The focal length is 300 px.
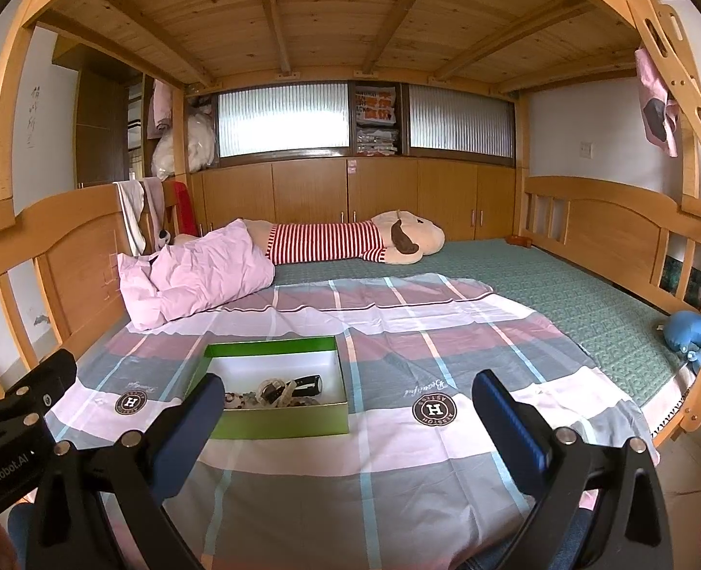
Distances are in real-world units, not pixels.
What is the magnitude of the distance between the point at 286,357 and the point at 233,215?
43.14 inches

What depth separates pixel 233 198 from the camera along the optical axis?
141.3 cm

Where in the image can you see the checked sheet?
(404, 362)

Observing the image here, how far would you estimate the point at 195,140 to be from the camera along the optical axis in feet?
4.104

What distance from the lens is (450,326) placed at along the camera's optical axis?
751 millimetres

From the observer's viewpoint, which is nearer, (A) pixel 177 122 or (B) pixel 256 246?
(B) pixel 256 246

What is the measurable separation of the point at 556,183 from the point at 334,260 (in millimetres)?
1237

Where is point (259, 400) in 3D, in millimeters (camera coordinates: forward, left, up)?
(492, 164, -207)

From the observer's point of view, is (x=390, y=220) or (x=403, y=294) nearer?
(x=403, y=294)

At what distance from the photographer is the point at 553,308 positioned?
0.805 m

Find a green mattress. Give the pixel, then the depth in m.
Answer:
[573, 284], 0.983 m

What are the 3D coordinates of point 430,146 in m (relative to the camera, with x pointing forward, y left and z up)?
(1.501, -0.446, 0.772)

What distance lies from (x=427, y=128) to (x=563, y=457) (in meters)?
1.718

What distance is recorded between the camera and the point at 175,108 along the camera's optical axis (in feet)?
3.701

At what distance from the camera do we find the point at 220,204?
1413mm

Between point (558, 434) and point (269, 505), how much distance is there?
15.39 inches

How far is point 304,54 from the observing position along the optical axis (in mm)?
1030

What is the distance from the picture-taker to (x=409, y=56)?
3.505 ft

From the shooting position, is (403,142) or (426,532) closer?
(426,532)
